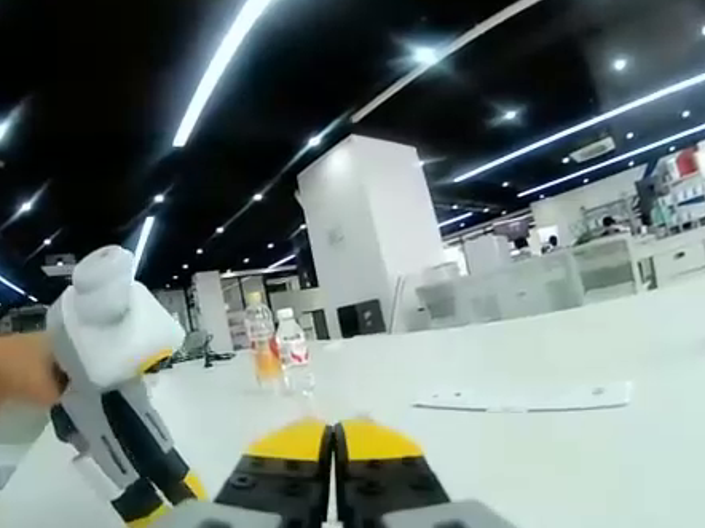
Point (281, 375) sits 25.9 inches from the camera.
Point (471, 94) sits 127.7 inches from the camera.
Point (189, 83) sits 88.0 inches from the camera.
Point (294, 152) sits 145.0 inches from the camera.
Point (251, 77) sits 95.9 inches from the camera.
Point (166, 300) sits 198.7 inches from the camera.
